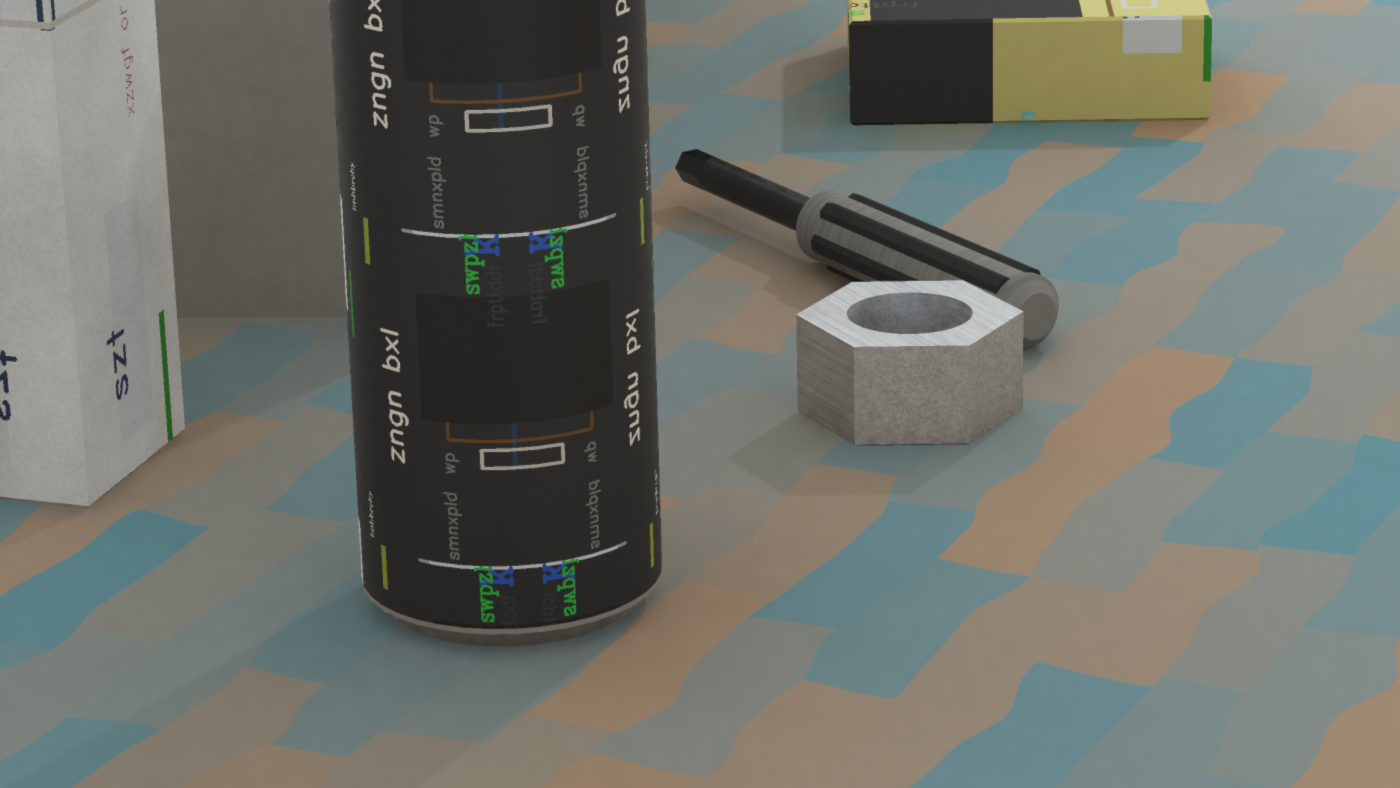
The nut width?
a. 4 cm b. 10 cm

a

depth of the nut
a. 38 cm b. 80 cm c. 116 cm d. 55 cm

b

